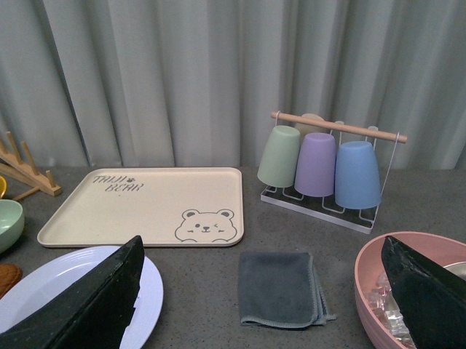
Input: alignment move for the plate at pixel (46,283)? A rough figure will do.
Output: 28 cm to the left; 27 cm down
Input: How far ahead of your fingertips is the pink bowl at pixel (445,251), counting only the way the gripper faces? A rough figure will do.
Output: 21 cm
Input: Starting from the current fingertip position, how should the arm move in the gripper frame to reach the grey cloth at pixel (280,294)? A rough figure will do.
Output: 6 cm to the right; 29 cm down; 20 cm forward
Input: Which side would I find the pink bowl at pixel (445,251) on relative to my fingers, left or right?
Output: Right
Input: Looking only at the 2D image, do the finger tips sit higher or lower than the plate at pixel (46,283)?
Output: Higher
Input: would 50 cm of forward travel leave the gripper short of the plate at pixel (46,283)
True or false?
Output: False
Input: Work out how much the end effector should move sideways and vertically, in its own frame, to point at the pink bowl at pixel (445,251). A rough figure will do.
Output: 28 cm to the right; 21 cm down
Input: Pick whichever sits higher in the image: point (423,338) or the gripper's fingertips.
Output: The gripper's fingertips
